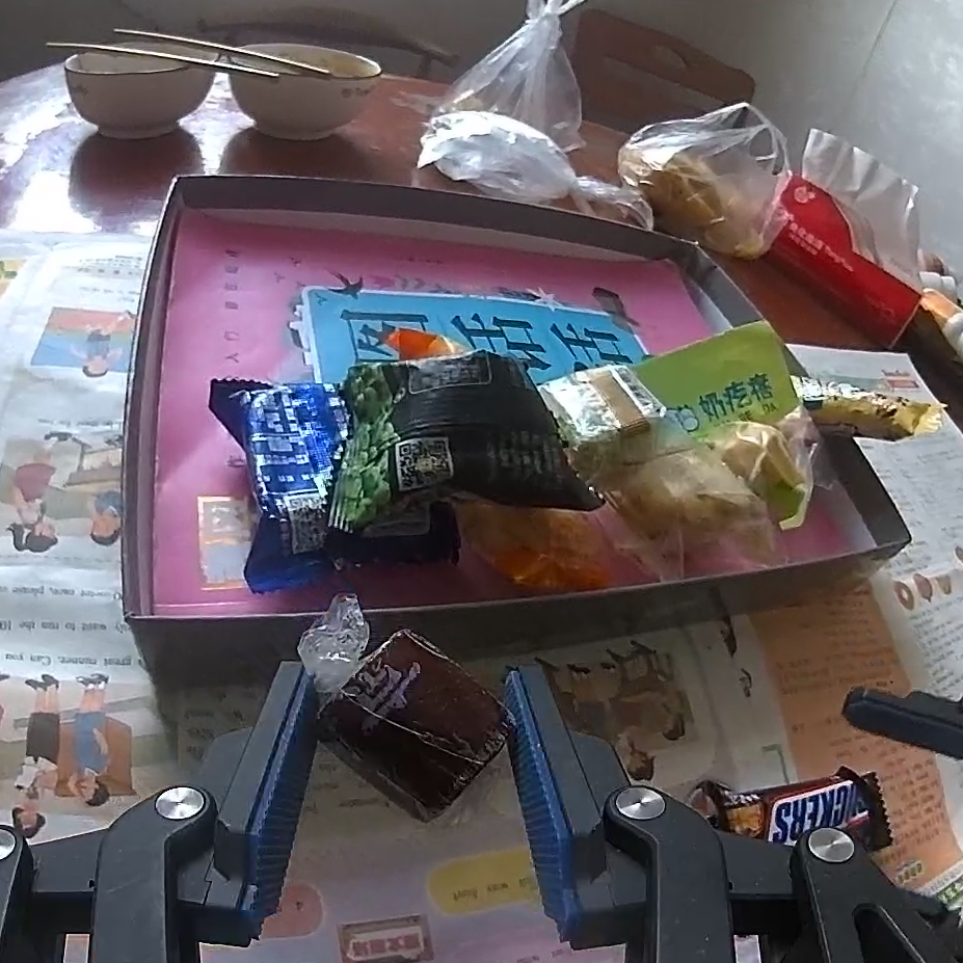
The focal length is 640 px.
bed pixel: bed not found
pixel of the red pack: 846,272
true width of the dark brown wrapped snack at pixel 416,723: 2.8 centimeters
